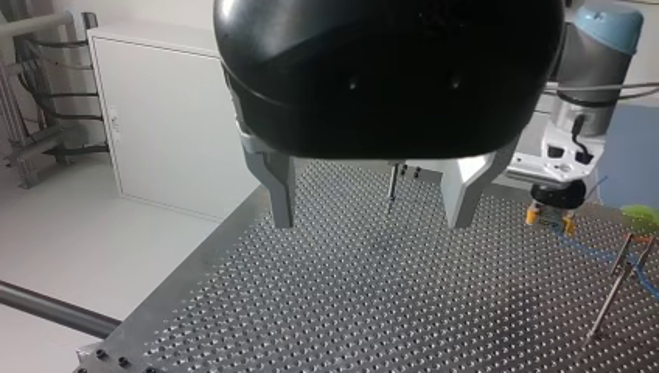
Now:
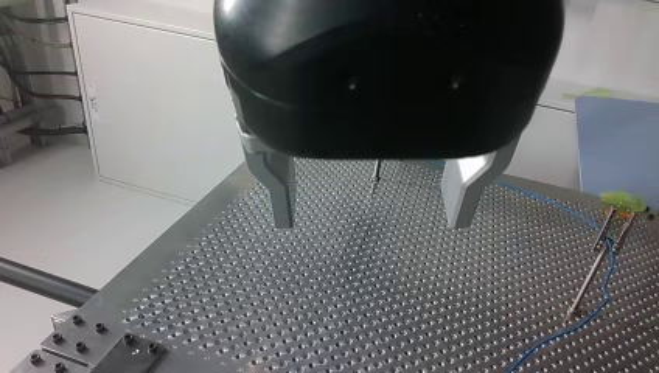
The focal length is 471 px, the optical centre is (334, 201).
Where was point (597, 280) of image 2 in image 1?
[618, 300]
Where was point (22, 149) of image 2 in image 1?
[47, 169]
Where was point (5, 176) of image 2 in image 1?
[32, 196]
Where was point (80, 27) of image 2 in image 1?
[99, 49]
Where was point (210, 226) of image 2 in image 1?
[228, 253]
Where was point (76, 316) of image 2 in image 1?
[100, 350]
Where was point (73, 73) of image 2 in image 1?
[95, 94]
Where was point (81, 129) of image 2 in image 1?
[103, 148]
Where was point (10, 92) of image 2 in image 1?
[35, 114]
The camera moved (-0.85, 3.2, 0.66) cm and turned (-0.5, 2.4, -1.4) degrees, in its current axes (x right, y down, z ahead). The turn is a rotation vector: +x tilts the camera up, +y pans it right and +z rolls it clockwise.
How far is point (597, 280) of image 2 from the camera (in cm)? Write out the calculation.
Match in image 1: (618, 300)
Lens distortion: small
Without the rotation = (618, 300) rotated by (0.5, -2.4, 1.4) degrees = (589, 300)
Disparity in y = 300 - 280 = 20 px
Pixels from centre = 300 - 201 = 99 px
Depth = (focal length * move down - pixels from centre * move ahead) / disparity = (471 * 3.2 - 99 * 0.66) / 20 = (1507.2 - 65.34) / 20 = 1441.86 / 20 = 72.1 cm
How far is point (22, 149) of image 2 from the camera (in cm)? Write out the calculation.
Match in image 1: (47, 169)
Lens distortion: small
Without the rotation = (47, 169) rotated by (0.5, -2.4, 1.4) degrees = (20, 156)
Disparity in y = 156 - 149 = 7 px, too small to triangulate
Depth by eye ~ 219.0 cm
